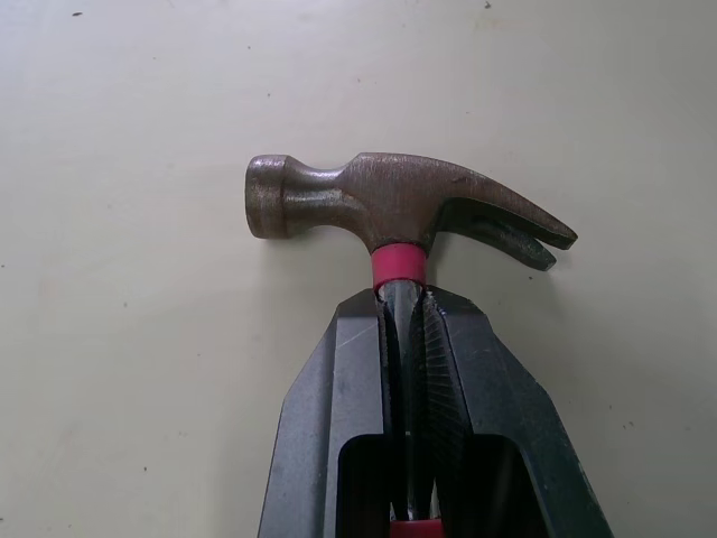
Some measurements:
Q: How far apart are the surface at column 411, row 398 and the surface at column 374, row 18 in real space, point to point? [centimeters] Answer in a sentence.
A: Going straight from the surface at column 411, row 398 to the surface at column 374, row 18 covers 12.2 centimetres.
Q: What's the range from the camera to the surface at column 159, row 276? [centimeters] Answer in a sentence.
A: The estimated depth of the surface at column 159, row 276 from the camera is 10.4 centimetres.
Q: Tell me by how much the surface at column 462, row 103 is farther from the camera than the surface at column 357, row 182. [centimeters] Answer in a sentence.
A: The camera's distance to the surface at column 462, row 103 is greater than its distance to the surface at column 357, row 182 by 2.4 centimetres.
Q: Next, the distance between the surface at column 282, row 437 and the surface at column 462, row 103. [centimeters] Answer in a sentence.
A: The segment joining the surface at column 282, row 437 and the surface at column 462, row 103 has a length of 10.4 centimetres.
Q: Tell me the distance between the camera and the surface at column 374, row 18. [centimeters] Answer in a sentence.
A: As far as I can tell, the surface at column 374, row 18 is 14.3 centimetres from the camera.
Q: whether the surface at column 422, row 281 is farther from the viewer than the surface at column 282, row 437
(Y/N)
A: Y
